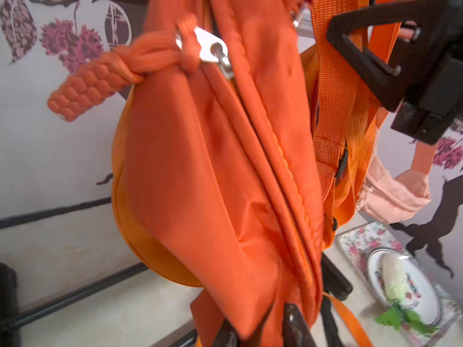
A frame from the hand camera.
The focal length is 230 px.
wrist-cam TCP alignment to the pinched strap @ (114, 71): left 5.3 centimeters, up 8.8 centimeters
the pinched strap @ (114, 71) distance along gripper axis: 3.0 centimeters
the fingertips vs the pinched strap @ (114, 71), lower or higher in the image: lower
